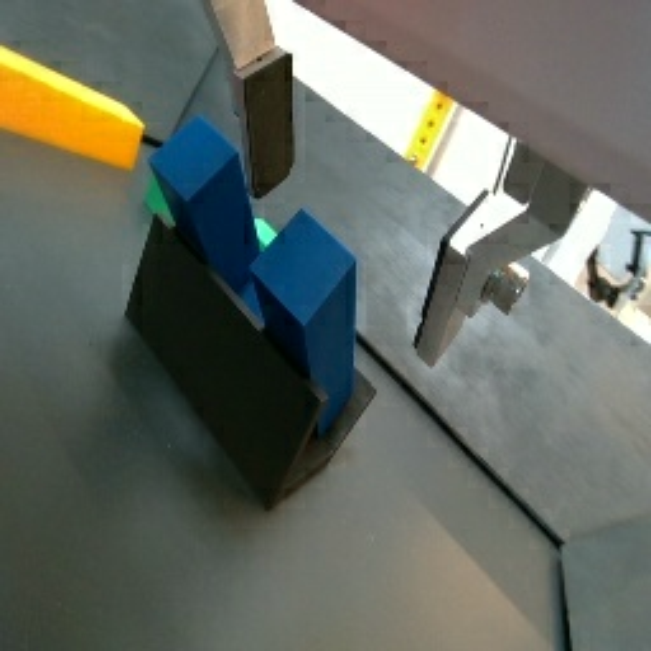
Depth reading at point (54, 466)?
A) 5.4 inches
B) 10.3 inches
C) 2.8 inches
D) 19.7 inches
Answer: A)
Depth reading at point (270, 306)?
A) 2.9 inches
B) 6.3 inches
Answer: B)
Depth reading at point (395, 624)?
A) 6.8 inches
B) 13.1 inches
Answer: A)
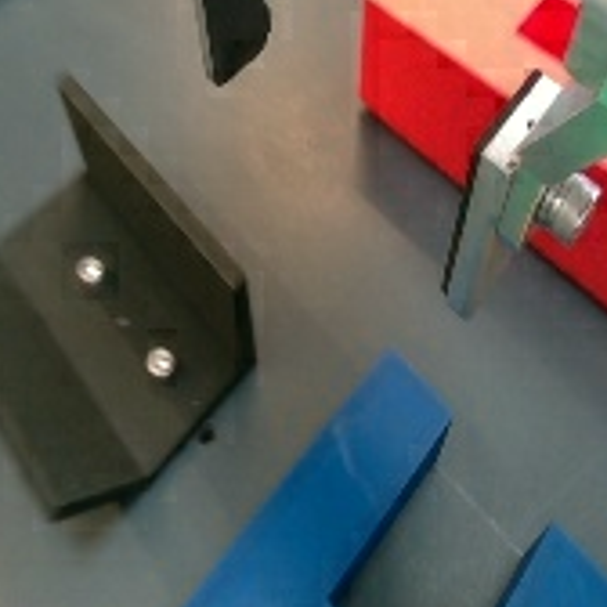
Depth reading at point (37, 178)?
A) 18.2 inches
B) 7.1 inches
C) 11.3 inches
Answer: C)
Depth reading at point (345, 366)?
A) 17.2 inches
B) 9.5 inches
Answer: B)
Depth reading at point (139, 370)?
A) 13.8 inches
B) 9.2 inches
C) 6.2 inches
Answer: B)
